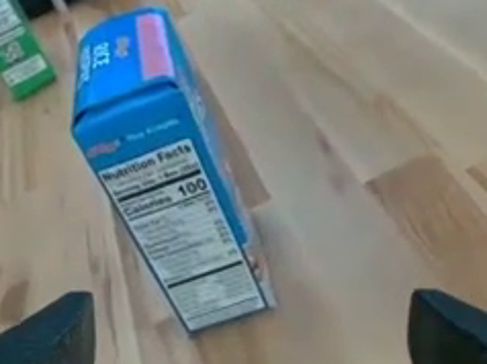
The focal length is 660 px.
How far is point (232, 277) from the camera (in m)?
0.280
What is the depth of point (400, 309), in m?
0.274
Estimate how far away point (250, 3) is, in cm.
55.0
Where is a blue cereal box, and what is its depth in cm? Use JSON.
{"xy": [140, 123], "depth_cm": 23.2}
